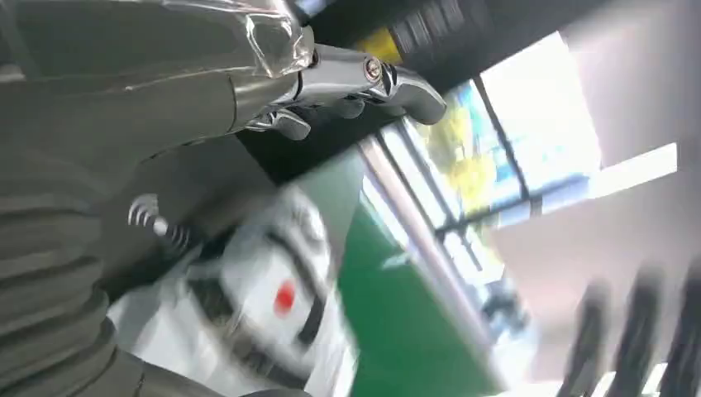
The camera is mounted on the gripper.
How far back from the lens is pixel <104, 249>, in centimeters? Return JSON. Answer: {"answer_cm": 24.3}
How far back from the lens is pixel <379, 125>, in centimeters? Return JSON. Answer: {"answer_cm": 38.2}
